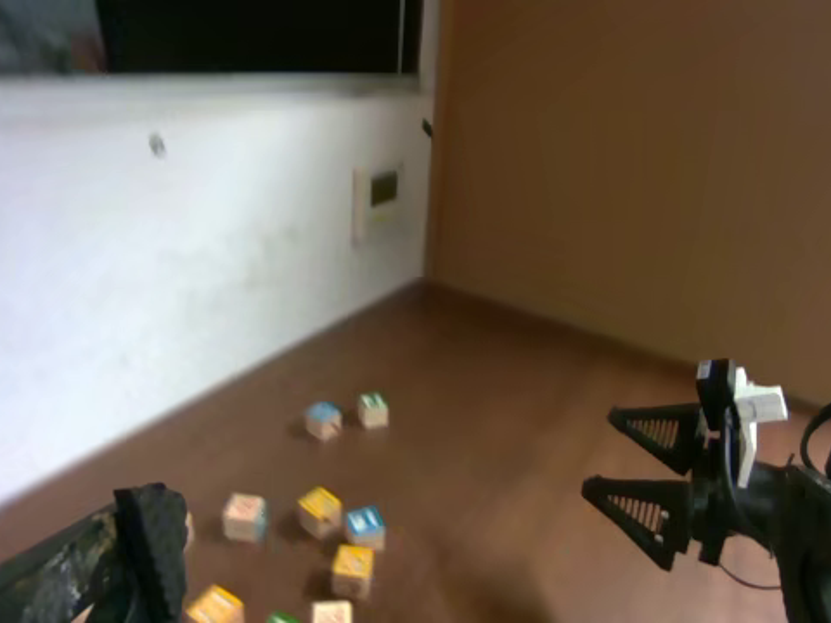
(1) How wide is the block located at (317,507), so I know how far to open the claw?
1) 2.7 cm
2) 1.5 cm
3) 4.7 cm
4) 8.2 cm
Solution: 3
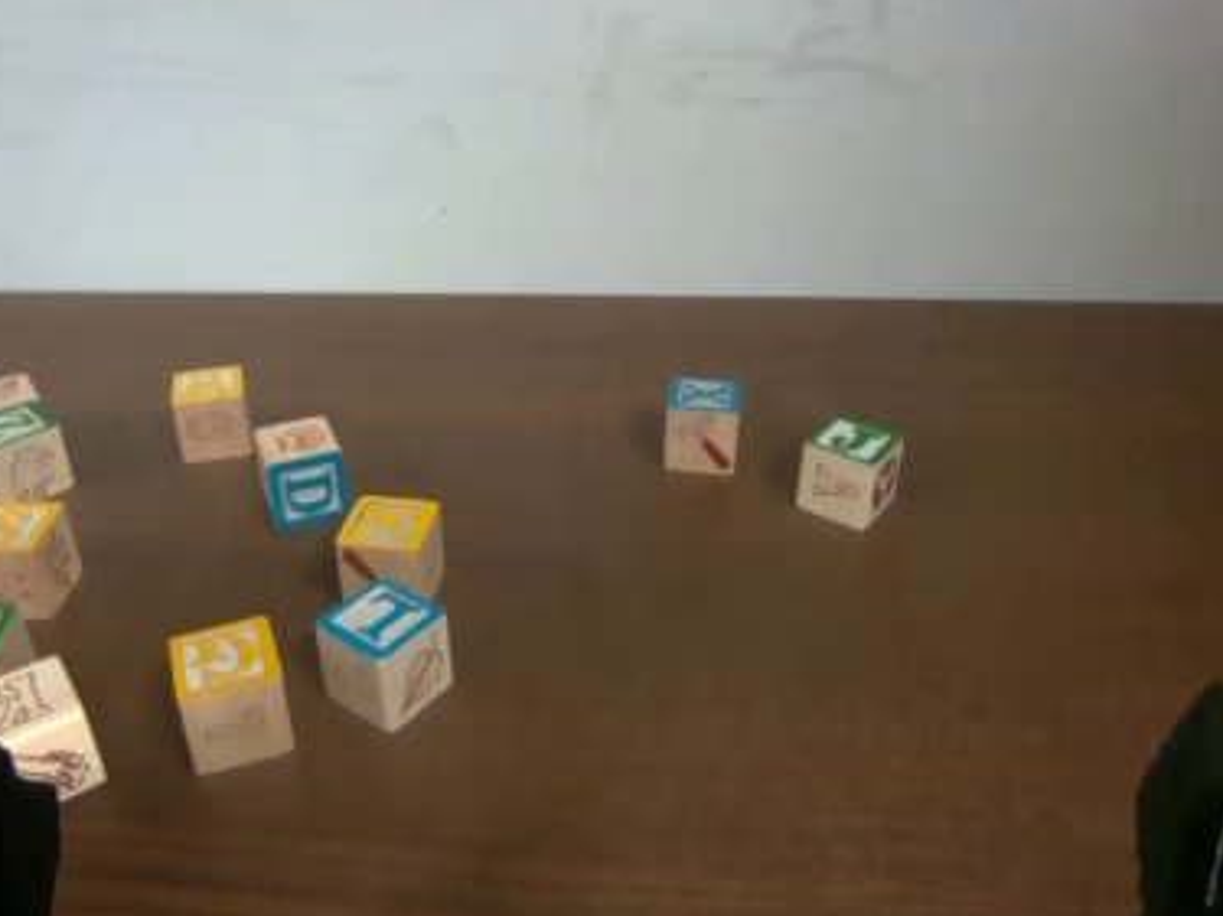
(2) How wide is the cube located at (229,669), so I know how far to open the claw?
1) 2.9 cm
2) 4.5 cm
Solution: 1
